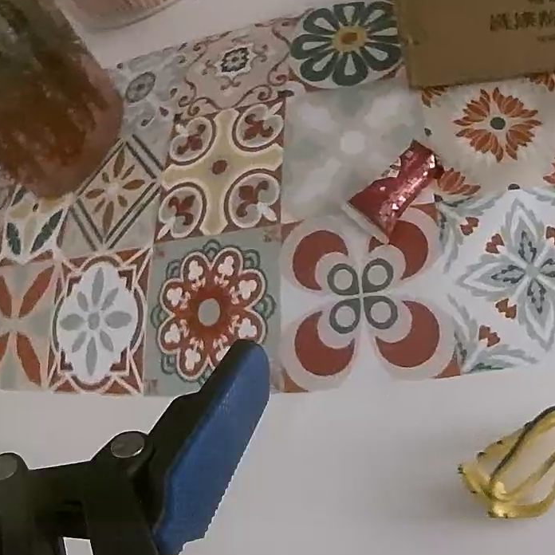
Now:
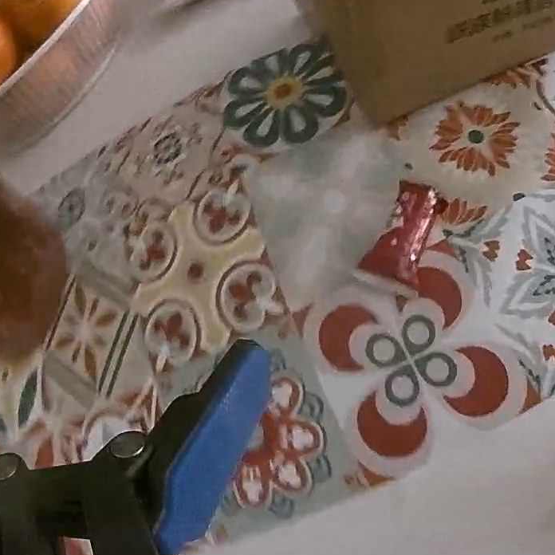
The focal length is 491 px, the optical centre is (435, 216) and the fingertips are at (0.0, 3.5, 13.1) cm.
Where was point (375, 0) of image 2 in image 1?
out of view
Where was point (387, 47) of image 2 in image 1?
[428, 19]
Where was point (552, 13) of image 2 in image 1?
out of view
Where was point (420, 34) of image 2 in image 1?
[462, 16]
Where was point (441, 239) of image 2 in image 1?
[430, 202]
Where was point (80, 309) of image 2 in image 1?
[116, 171]
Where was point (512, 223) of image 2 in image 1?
[498, 209]
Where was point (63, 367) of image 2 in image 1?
[85, 213]
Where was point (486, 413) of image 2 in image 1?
[406, 365]
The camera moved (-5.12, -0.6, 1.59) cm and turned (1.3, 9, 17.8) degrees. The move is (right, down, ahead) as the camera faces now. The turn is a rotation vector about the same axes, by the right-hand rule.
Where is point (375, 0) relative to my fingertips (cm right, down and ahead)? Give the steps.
Same point in image 1: out of view, so can't triangulate
Depth: about 20.8 cm
Right of the camera: about -2.8 cm
Down from the camera: about -9.9 cm
From the fingertips = (right, down, depth) - fingertips = (-2.8, -9.9, 20.8) - (0.0, 3.5, 13.1) = (-2.8, -13.4, 7.7) cm
Would closing now pinch that exact spot? no
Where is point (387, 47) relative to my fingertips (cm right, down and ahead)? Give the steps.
Same point in image 1: (428, 19)
Lens distortion: large, but it mostly cancels out here
Without the rotation = (428, 19) rotated by (-1.3, -9, -17.8) degrees = (292, 51)
Disparity in x = 292 - 387 = -95 px
Pixels from centre = 292 - 435 = -143 px
Depth = (focal length * move right - pixels from centre * move ahead) / disparity = (491 * (-5.12) - (-143) * 1.59) / (-95) = (-2513.92 - (-227.37)) / (-95) = -2286.55 / (-95) = 24.1 cm
Right of the camera: about -2.5 cm
Down from the camera: about -8.6 cm
From the fingertips = (right, down, depth) - fingertips = (-2.5, -8.6, 24.1) - (0.0, 3.5, 13.1) = (-2.5, -12.1, 11.0) cm
Would closing now pinch that exact spot? no
